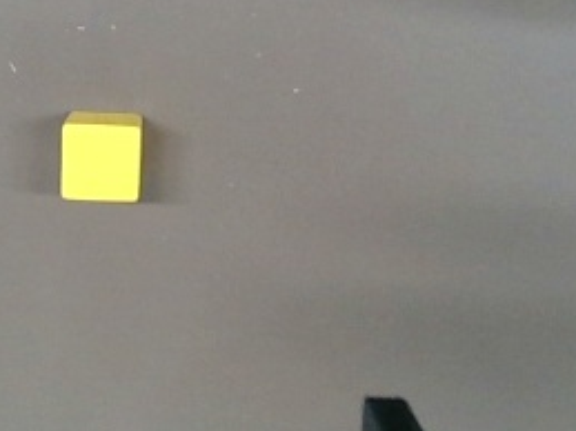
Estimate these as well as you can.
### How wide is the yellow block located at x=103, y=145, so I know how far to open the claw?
Probably around 4.9 cm.

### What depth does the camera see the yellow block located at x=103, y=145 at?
It's 54.5 cm away.

